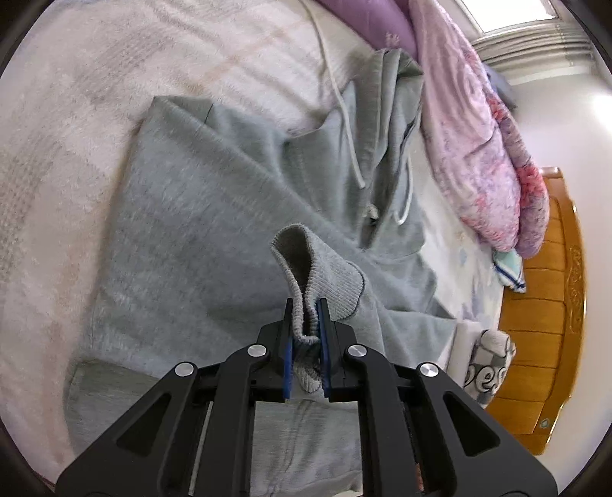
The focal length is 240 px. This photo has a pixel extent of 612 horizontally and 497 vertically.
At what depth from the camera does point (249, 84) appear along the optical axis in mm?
211

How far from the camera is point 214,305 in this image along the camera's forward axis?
0.565 ft

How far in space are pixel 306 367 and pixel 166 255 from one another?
12.5cm

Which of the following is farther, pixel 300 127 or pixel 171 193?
pixel 300 127

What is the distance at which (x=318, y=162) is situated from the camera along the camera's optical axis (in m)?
0.224

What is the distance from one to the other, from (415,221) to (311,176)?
0.185m

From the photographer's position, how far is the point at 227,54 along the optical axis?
0.632ft

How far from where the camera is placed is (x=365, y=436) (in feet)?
0.149

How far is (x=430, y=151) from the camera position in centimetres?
43.1

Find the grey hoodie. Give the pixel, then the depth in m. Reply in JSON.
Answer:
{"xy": [214, 214], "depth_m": 0.167}

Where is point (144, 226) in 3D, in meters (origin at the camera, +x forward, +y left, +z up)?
(0.136, 0.117, 0.014)

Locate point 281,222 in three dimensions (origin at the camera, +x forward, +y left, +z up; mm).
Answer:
(194, 23, 20)

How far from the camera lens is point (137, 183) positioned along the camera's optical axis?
0.428 feet

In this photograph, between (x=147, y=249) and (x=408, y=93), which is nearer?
(x=147, y=249)

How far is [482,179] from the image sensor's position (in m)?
0.464

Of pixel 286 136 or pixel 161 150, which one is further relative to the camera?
pixel 286 136

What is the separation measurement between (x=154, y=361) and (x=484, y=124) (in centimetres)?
78.9
